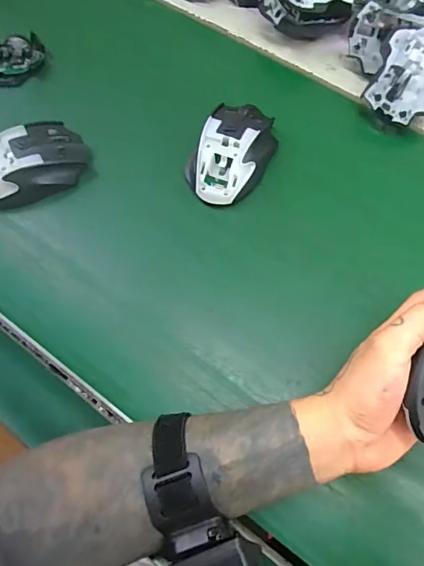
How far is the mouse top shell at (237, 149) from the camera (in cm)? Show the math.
Edge pixels: (255, 106), (206, 204)
Real size ≈ 10.9 cm
Size in the image = √((255 - 206)² + (204 - 106)²) = 110 px
Focal length ≈ 450 px
Distance from the camera = focal length · real size / size in the image = 450 · 10.9 / 110 = 44.6 cm
